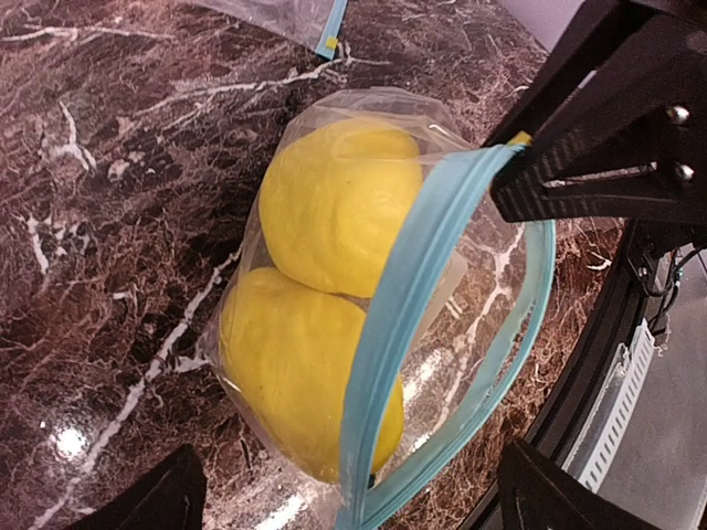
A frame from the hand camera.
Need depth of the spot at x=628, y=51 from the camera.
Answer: I'd estimate 0.069 meters.
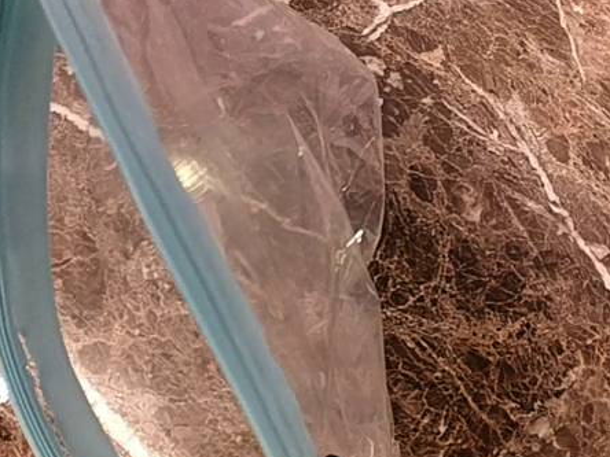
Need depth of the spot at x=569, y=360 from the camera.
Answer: I'd estimate 0.199 meters.
